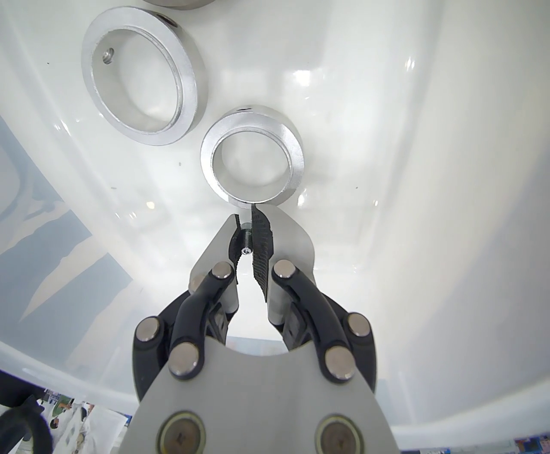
### What's the depth of the point at (176, 195) in this frame (centimeters)? No need to be exact.
13 cm

### Checking: how far is the point at (359, 258) from my camera right now (centimeters)? No need to be exact.
15 cm

### How far off is the point at (206, 65) from the point at (185, 141) (centimeters)? No need to be exact.
4 cm

### Is the point at (346, 129) further back in the scene than the point at (252, 386)?
Yep

